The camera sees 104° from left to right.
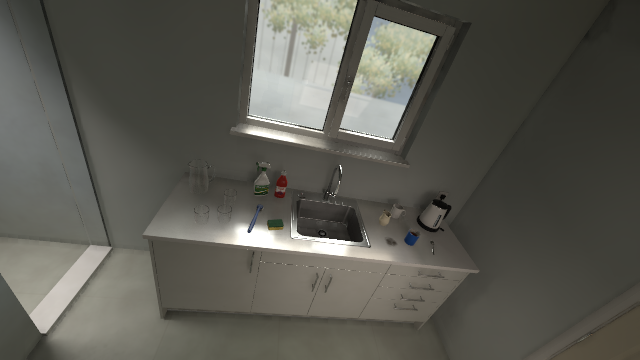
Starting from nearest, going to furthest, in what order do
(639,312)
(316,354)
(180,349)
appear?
(639,312) → (180,349) → (316,354)

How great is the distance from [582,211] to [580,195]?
9.0cm

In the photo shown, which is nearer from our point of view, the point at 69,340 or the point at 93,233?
the point at 69,340

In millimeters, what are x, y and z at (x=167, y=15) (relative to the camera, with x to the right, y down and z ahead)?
(-793, -855, 1316)

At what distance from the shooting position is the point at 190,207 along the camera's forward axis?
5.131 ft

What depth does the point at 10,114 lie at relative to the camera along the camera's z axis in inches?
60.02

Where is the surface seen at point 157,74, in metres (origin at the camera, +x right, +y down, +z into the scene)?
(-0.941, -0.611, 1.466)

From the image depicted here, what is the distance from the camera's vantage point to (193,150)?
5.733ft

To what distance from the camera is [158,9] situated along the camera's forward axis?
129.9cm

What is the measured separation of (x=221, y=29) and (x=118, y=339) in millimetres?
2056

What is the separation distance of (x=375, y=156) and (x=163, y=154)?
1491mm

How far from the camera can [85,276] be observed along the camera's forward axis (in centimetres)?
191.1

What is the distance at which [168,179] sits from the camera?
6.101 ft

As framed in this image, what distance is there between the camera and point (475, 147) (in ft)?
6.28

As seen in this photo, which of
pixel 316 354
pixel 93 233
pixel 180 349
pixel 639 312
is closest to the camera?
pixel 639 312

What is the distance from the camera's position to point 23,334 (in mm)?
1450

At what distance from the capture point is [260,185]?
1.76 m

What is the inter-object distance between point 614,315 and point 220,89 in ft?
7.75

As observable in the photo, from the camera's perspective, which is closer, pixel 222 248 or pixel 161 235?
pixel 161 235

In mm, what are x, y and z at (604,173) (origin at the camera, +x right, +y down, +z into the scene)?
(1502, -34, 1336)

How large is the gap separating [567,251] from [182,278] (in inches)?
90.34

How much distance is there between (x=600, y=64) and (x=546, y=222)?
0.94 meters

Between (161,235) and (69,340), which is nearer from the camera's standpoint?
(161,235)
